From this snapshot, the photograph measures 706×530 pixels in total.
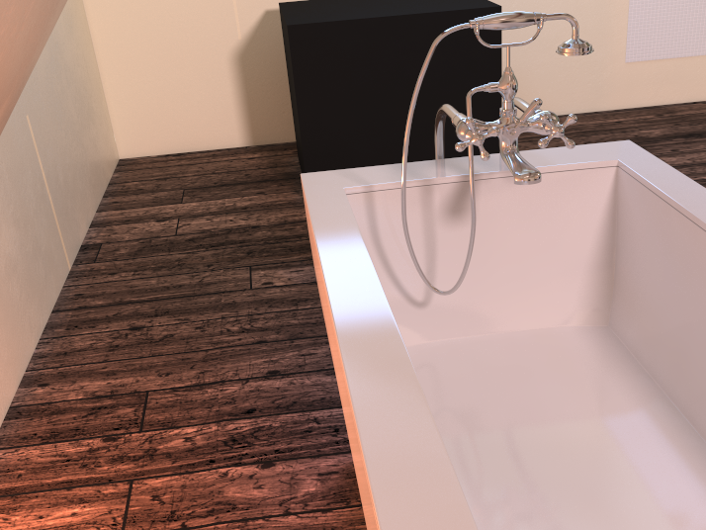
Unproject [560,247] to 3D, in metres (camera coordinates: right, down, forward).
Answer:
(0.48, -0.04, 2.02)

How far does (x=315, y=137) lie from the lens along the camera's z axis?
12.2ft

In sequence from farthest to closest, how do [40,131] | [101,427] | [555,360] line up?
[40,131]
[101,427]
[555,360]

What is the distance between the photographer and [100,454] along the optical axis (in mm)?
2228

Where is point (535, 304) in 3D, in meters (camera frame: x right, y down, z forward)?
(0.43, 0.09, 2.04)

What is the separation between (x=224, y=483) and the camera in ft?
6.83

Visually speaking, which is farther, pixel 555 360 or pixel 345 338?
pixel 555 360

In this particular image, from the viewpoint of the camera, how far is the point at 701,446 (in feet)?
5.22

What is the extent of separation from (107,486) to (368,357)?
1140 millimetres

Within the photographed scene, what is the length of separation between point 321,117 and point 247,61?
45.3 inches

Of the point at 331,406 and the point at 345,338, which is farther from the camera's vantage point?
the point at 331,406

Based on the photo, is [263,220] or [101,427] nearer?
[101,427]

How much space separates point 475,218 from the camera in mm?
1785

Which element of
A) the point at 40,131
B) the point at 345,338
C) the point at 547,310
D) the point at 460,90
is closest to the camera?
the point at 345,338

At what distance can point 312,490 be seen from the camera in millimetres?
2031

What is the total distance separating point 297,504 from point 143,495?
37 centimetres

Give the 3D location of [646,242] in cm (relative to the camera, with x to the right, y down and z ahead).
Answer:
(63, -5, 187)

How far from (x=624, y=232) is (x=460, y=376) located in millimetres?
505

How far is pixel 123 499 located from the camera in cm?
205

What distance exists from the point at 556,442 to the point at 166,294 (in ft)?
5.95

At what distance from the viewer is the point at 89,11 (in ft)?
14.7

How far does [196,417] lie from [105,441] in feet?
0.79

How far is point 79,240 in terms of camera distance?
360 centimetres
